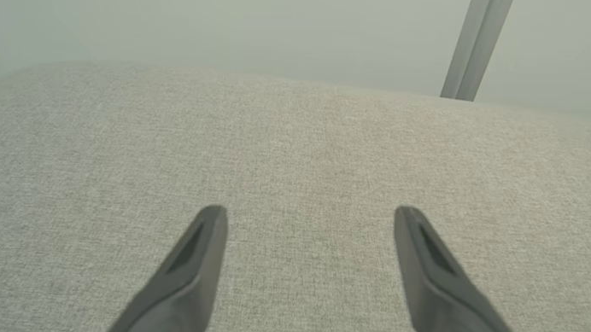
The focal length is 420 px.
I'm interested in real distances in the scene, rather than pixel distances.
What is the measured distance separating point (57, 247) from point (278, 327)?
0.122 meters

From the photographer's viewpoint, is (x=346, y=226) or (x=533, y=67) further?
(x=533, y=67)

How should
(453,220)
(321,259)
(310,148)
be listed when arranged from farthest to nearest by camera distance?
(310,148)
(453,220)
(321,259)

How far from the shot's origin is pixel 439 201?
0.908 feet

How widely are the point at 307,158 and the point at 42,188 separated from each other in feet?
0.560

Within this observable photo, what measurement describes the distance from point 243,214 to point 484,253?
0.144m

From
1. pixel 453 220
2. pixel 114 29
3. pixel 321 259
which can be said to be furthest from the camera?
pixel 114 29

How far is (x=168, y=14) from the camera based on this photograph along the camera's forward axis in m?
0.685

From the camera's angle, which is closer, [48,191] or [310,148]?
[48,191]

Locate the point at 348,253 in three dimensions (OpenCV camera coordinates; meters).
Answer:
(0.030, 0.049, 0.229)

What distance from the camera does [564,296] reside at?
0.220 meters

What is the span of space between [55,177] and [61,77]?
158 millimetres

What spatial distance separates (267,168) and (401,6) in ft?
1.716

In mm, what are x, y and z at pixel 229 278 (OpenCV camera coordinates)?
(-33, 57, 207)

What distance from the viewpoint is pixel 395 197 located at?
27.5cm

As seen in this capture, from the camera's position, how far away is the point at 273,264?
21.8 cm

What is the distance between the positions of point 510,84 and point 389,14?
27.9cm

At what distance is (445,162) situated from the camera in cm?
32.0

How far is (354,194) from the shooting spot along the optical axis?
273 millimetres

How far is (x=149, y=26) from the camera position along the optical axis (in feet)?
2.271

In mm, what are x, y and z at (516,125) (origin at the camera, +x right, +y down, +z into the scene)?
(215, -39, 405)

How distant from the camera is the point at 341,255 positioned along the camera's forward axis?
0.747ft

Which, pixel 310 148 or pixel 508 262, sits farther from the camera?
pixel 310 148
